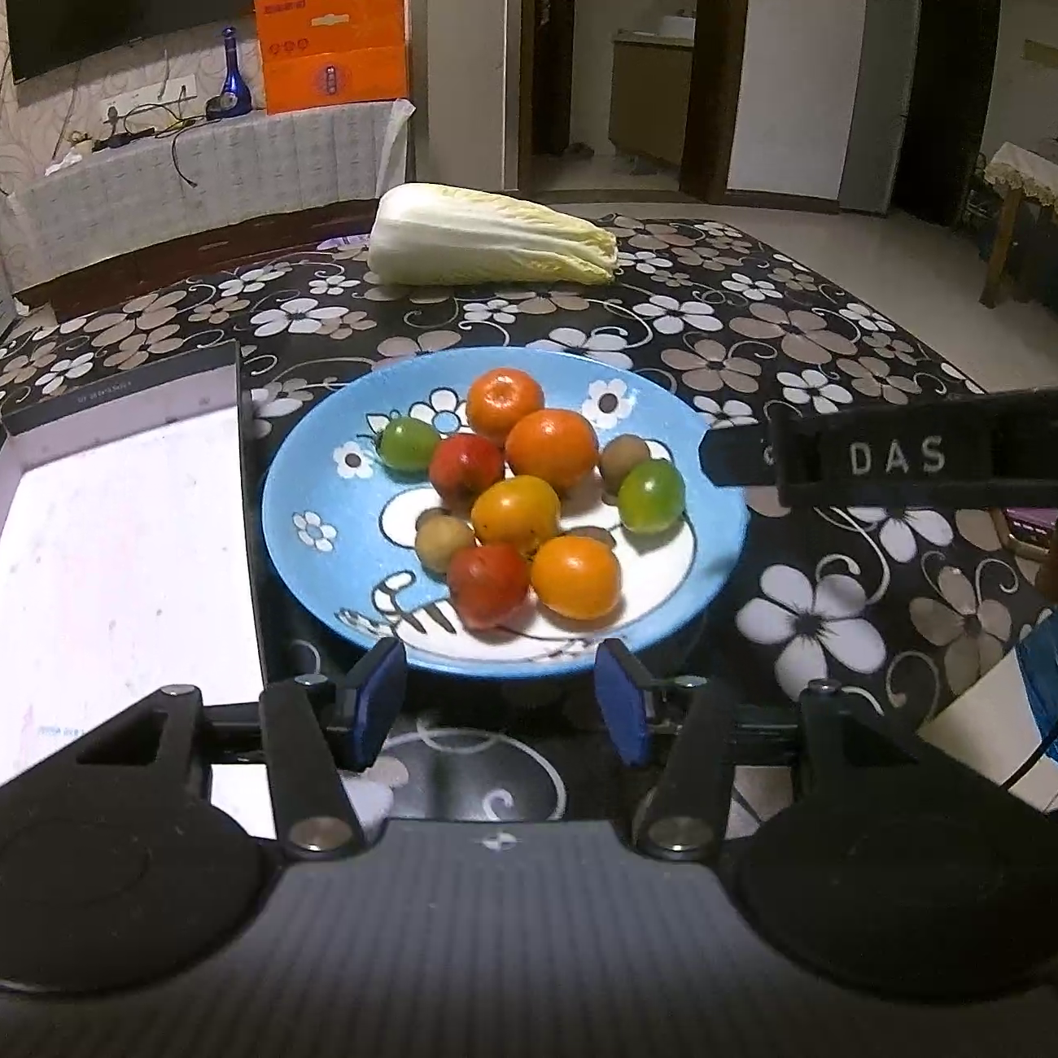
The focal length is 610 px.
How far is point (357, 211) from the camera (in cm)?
162.9
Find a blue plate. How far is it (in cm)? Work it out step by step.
Location: (338, 519)
Opposite edges: (262, 502), (747, 522)
Size in the image = √((747 - 262)² + (522 - 502)²) = 485 px
Actual size ≈ 19.9 cm
Distance from the camera = focal length · actual size / size in the image = 610 · 19.9 / 485 = 25.0 cm
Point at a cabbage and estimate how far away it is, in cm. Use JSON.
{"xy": [432, 233], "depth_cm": 43.2}
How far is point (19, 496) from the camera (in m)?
0.289
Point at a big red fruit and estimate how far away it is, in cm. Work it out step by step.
Location: (464, 465)
Opposite edges: (434, 488), (493, 444)
Size in the image = √((493 - 434)² + (488 - 444)²) = 74 px
Actual size ≈ 3.2 cm
Distance from the camera = focal length · actual size / size in the image = 610 · 3.2 / 74 = 26.4 cm
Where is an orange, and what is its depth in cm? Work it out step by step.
Location: (577, 570)
Opposite edges: (531, 578), (620, 578)
Size in the image = 620 - 531 = 89 px
Actual size ≈ 3.3 cm
Distance from the camera = focal length · actual size / size in the image = 610 · 3.3 / 89 = 22.6 cm
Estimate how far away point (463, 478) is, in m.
0.262
